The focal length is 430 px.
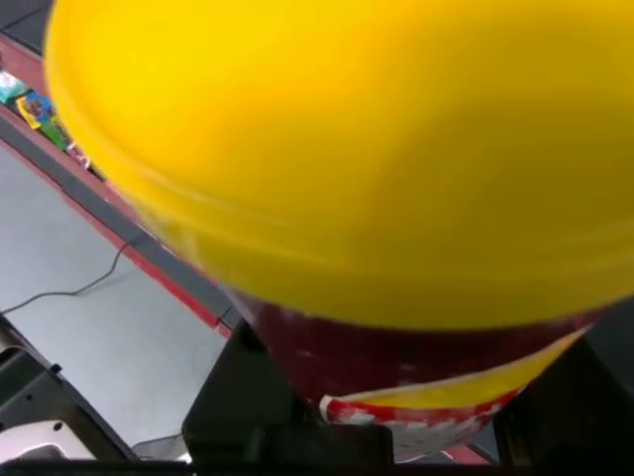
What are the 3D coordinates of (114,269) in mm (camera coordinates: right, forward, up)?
(-651, 1464, -101)

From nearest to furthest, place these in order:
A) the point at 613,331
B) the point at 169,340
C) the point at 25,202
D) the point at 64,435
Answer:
the point at 613,331
the point at 64,435
the point at 169,340
the point at 25,202

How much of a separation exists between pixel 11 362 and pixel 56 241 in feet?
4.119

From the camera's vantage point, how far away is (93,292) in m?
1.450

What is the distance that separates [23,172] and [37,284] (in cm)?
51.0

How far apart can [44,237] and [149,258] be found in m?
0.495

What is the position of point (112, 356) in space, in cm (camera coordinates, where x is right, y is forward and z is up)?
(-59.7, 133.2, -35.0)

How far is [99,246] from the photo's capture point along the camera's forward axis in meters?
1.502

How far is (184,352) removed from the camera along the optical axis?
1.282 meters

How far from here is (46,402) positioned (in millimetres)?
424

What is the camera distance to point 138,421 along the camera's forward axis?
4.020ft

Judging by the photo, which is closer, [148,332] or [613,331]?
[613,331]

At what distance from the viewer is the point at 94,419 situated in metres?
0.416

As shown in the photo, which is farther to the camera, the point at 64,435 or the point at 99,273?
the point at 99,273

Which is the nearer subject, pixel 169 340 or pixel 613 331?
pixel 613 331

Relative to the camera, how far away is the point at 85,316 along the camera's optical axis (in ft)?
4.639

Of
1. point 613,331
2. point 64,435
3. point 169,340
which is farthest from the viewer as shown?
point 169,340

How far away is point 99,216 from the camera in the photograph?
57.38 inches

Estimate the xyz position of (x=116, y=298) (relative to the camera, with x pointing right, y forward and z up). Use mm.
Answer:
(-623, 1419, -190)

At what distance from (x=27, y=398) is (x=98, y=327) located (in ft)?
3.426

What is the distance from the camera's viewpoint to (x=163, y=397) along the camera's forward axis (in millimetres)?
1239

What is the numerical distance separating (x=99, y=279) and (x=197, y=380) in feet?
1.618

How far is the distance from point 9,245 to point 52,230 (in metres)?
0.150
